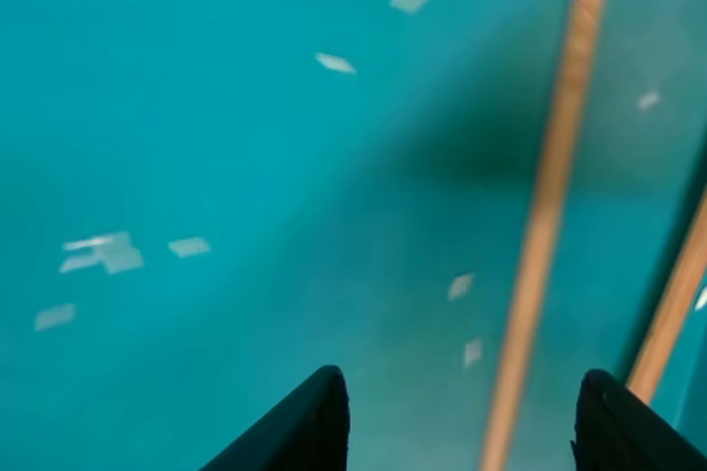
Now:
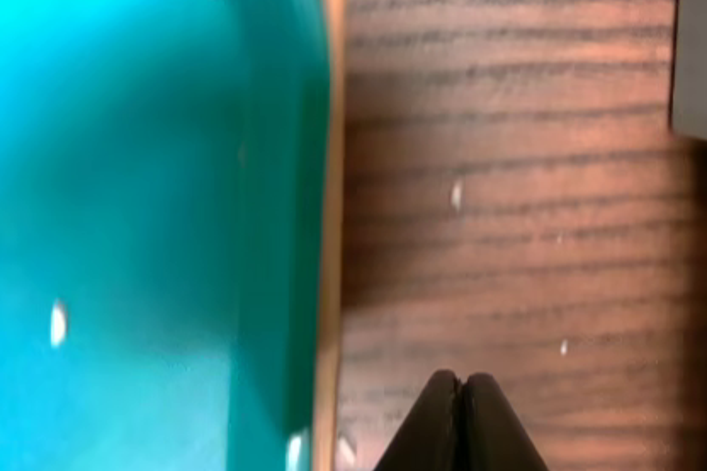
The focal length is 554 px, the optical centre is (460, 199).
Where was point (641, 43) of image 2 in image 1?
out of view
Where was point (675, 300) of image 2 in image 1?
out of view
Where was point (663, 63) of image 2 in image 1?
out of view
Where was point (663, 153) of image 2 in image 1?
out of view
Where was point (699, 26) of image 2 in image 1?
out of view
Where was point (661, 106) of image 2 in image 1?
out of view
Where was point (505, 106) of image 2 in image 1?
out of view
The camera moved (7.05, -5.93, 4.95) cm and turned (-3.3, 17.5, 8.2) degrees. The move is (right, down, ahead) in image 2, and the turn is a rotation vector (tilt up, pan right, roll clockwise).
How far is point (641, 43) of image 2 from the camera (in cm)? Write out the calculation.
Same point in image 1: out of view, so can't triangulate
Depth by eye ≈ 11.6 cm
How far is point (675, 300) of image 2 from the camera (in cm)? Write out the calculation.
Same point in image 1: out of view, so can't triangulate
Depth by eye ≈ 12.7 cm
